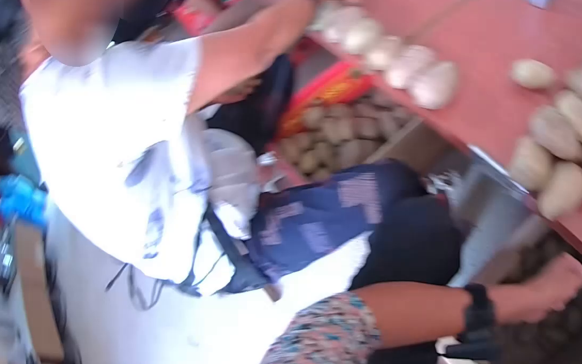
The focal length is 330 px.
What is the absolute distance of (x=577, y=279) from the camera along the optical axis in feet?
0.919

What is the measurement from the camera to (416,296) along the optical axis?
315mm

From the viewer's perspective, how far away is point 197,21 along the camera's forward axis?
1.276 metres

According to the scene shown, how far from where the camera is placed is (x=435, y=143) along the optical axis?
0.653 m

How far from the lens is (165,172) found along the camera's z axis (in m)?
0.484

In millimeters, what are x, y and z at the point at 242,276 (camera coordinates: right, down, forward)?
(-98, 175, 605)

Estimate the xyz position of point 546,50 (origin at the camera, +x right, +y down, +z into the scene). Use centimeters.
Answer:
(44.3, -23.7, 42.1)

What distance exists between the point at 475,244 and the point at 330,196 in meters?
0.481

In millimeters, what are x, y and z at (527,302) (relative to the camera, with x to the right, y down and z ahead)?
(252, 145, 282)

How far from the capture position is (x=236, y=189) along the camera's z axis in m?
0.579

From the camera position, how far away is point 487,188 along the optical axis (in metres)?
0.755

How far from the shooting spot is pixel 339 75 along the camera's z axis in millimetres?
807

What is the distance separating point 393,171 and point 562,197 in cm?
24.2

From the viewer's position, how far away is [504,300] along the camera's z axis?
0.946 ft
